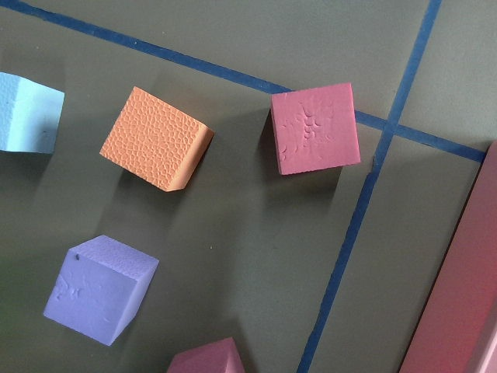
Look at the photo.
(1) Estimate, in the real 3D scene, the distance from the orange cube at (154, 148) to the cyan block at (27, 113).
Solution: approx 11.5 centimeters
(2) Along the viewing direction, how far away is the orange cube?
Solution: Its depth is about 27.4 centimeters.
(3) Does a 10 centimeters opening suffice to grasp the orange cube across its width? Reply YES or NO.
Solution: YES.
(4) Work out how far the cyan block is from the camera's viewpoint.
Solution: Its depth is about 29.3 centimeters.
